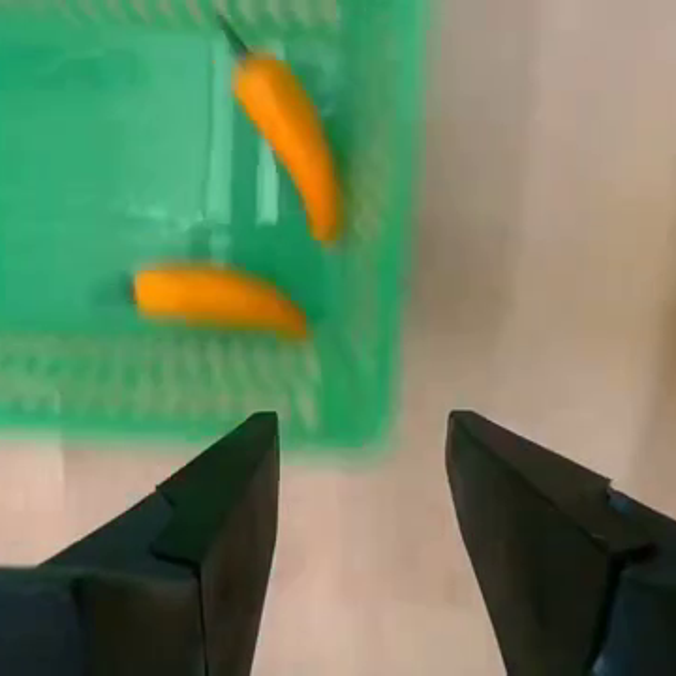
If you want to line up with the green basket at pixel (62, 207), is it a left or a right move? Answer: left
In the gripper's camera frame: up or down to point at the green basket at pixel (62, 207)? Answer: up
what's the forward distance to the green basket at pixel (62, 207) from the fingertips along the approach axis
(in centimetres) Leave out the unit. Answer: 8.8
